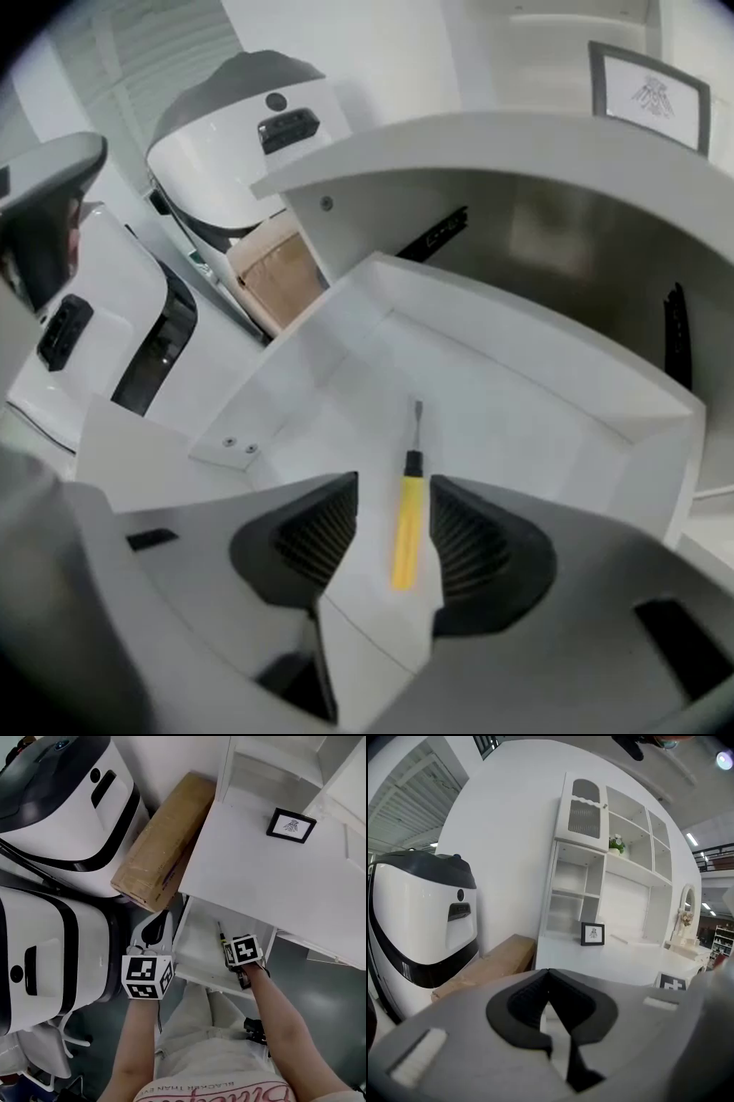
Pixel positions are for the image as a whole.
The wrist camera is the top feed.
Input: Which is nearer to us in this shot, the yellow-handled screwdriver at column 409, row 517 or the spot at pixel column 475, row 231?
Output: yellow-handled screwdriver at column 409, row 517
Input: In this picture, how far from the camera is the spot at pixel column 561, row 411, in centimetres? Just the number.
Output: 15.2
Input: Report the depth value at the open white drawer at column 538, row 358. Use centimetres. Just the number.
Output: 15.0
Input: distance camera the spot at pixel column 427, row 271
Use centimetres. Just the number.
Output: 18.7
